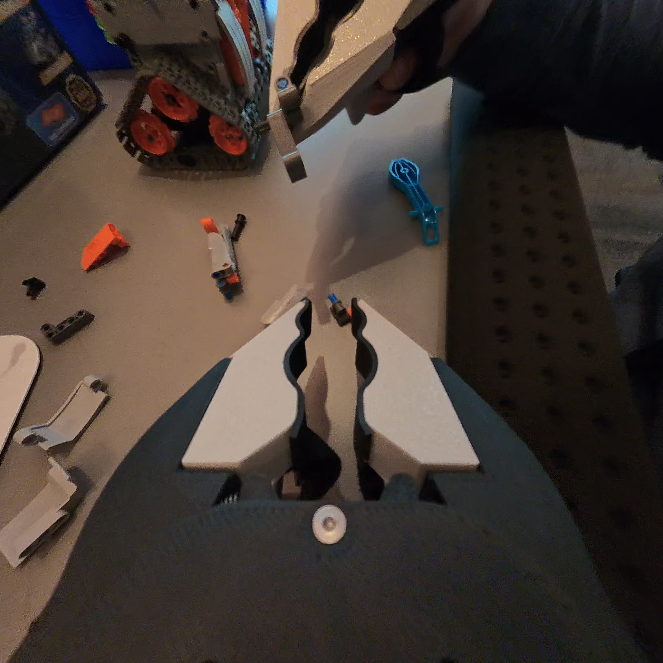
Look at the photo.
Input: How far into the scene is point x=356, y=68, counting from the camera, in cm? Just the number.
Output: 12.8
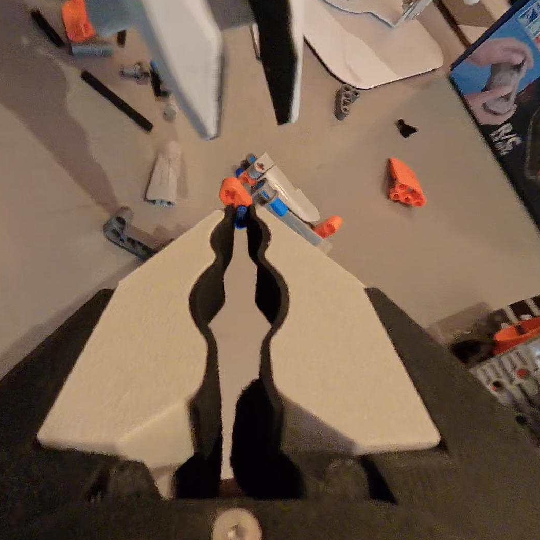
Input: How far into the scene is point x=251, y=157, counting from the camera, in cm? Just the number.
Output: 22.7
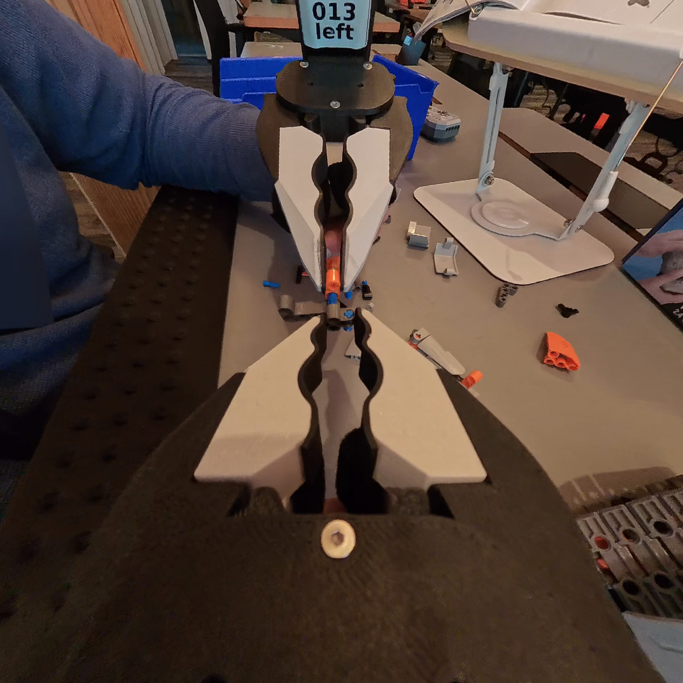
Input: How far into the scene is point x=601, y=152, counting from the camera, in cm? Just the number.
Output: 54.9
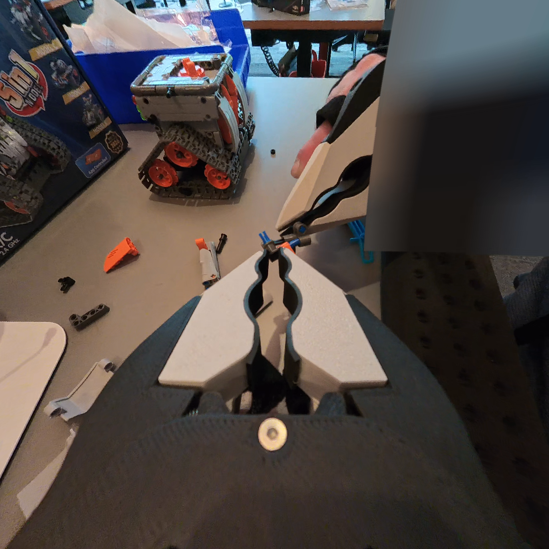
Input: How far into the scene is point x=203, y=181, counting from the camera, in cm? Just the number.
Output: 32.6
